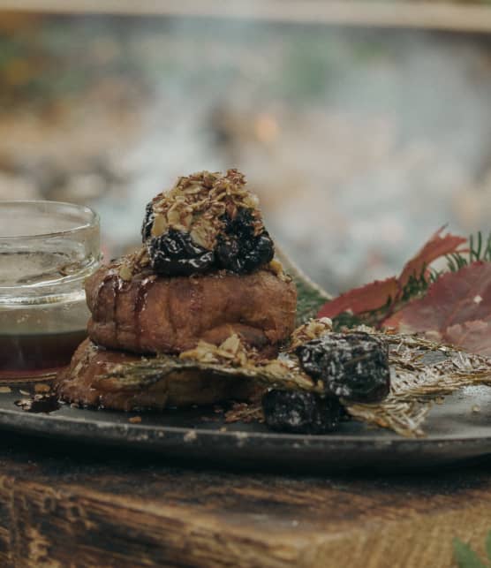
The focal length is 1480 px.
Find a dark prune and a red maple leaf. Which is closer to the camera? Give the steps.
Dark prune: at (348, 365), depth ≈ 47.4 cm
Red maple leaf: at (394, 284), depth ≈ 63.2 cm
Compare the depths: 47.4 < 63.2
Closer: dark prune
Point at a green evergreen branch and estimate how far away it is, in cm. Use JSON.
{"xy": [419, 284], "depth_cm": 64.2}
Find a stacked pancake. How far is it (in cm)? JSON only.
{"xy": [185, 297], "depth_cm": 49.9}
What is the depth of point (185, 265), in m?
0.499
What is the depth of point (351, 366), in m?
0.474
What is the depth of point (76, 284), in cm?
56.3
